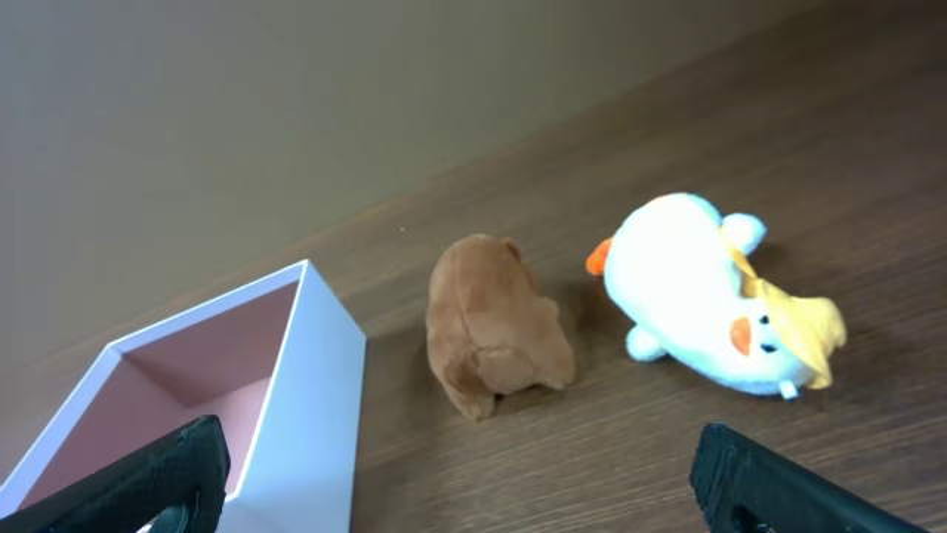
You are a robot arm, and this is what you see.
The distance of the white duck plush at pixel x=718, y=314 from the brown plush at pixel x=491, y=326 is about 114 mm.
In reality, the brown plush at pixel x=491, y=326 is 81 mm wide.
